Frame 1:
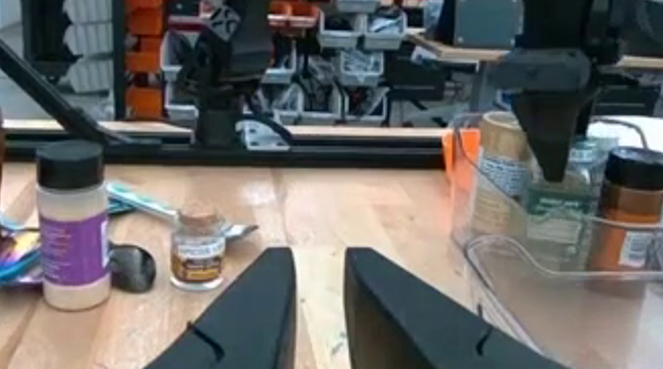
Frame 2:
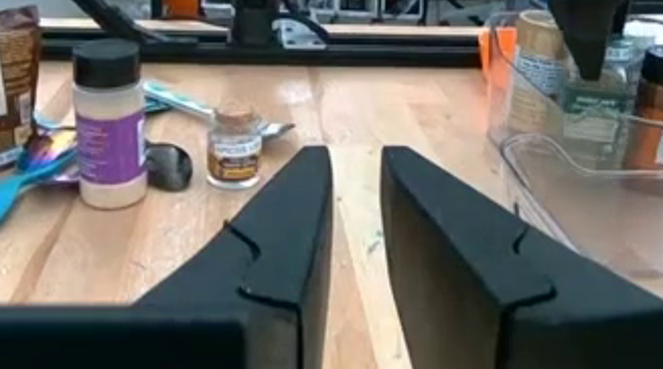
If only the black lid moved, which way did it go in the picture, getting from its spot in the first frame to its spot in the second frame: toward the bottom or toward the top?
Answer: toward the top
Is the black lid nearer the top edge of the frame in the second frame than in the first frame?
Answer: yes
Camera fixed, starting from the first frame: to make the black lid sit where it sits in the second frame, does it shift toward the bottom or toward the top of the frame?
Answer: toward the top
